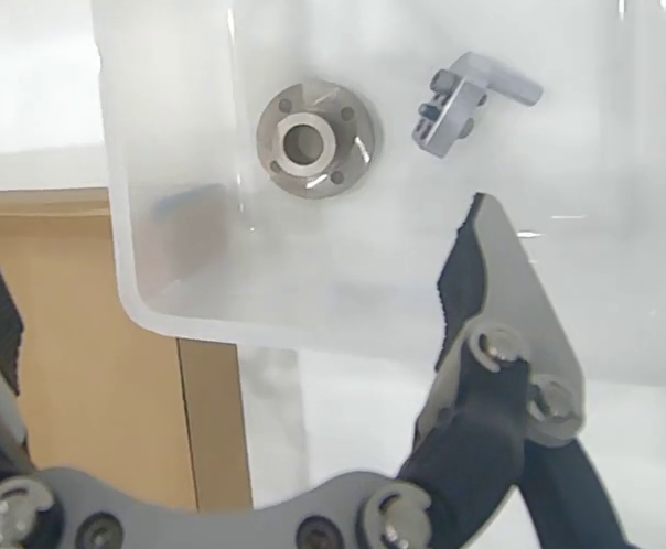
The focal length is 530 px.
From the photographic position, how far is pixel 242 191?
0.267 meters

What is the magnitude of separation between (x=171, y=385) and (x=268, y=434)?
62 millimetres

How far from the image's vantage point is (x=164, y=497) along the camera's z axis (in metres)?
0.344

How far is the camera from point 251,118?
257 mm

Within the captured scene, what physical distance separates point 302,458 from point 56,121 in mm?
234

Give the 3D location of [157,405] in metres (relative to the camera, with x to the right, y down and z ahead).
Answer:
(-0.105, 0.081, 0.323)

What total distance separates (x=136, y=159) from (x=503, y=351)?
15.6cm

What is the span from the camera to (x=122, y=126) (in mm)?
190

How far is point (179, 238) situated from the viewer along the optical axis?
225 mm

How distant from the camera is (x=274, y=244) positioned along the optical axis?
0.269m

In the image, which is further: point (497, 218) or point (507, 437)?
point (497, 218)

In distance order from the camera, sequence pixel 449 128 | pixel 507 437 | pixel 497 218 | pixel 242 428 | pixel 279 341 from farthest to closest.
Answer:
1. pixel 242 428
2. pixel 449 128
3. pixel 279 341
4. pixel 497 218
5. pixel 507 437

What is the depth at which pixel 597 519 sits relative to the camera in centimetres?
9.0

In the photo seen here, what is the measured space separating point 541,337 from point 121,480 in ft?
1.053

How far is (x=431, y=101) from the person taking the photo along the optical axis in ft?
0.763

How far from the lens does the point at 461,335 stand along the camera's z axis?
9.9 cm

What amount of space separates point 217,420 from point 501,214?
0.207m

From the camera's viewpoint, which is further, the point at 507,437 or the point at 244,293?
the point at 244,293

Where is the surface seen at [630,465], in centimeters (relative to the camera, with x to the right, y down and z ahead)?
(12.6, 8.1, 27.7)

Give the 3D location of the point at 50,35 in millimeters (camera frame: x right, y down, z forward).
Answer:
(-157, -135, 258)

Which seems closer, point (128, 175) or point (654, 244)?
point (128, 175)

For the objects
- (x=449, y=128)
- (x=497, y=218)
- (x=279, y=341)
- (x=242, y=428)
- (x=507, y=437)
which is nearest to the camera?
(x=507, y=437)
